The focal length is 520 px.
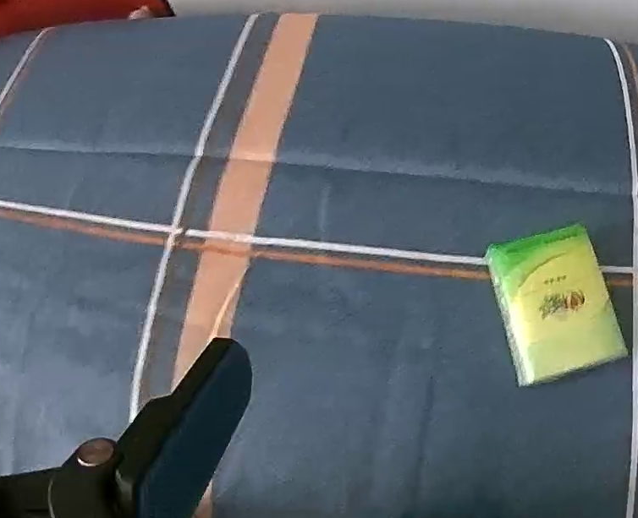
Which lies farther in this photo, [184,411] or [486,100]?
[486,100]

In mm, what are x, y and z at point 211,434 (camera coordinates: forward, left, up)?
(100, 23, -35)

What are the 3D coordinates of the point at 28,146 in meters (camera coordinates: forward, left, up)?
(0.316, 0.207, 0.069)

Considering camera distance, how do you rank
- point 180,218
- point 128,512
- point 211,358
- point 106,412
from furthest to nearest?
point 180,218
point 106,412
point 211,358
point 128,512

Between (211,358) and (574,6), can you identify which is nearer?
(211,358)

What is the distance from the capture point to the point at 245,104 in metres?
0.291

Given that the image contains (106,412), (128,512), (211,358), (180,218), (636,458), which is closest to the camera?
(128,512)

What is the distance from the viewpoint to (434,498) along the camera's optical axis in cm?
20.7

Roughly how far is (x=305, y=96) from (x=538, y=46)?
0.143 meters

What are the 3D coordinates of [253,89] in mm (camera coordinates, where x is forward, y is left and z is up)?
(294, 41, 98)

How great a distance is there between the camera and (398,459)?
0.707 feet

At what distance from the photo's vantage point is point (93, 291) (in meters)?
0.269

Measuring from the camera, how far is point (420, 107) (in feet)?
0.886

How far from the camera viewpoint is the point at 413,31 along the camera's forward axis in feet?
0.956

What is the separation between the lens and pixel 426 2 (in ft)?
1.026

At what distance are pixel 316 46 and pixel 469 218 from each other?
0.145m

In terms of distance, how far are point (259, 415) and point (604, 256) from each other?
7.13 inches

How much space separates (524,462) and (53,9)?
498 mm

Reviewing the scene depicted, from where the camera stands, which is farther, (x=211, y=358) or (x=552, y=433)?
(x=552, y=433)

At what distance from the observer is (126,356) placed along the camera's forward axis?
25.3 cm

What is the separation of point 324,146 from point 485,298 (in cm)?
11.5

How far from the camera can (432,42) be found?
28.5 cm

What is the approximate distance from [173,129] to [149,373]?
0.138m
